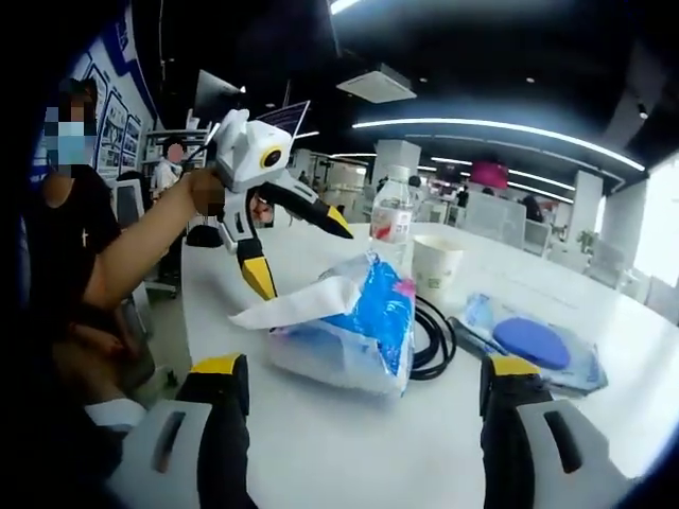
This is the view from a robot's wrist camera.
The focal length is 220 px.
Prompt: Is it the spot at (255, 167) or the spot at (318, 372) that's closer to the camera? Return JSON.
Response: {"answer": "spot at (318, 372)"}

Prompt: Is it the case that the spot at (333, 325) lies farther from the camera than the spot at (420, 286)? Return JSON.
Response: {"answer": false}

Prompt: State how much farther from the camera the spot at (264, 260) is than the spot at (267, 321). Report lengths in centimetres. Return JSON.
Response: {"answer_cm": 7.9}

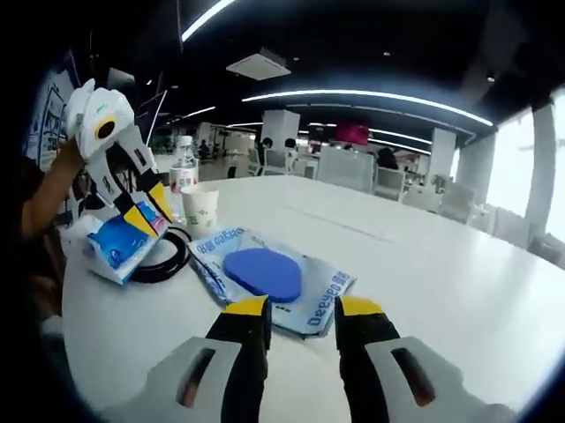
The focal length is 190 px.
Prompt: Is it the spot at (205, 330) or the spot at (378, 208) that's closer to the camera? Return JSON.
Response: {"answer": "spot at (205, 330)"}

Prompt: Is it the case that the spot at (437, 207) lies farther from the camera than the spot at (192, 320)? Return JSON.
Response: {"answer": true}

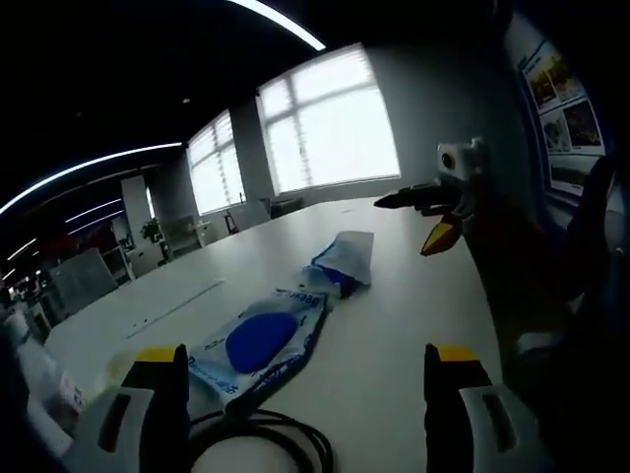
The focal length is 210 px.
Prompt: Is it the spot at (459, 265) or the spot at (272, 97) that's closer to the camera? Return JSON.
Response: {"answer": "spot at (459, 265)"}

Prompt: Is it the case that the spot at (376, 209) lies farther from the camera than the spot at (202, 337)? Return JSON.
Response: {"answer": true}

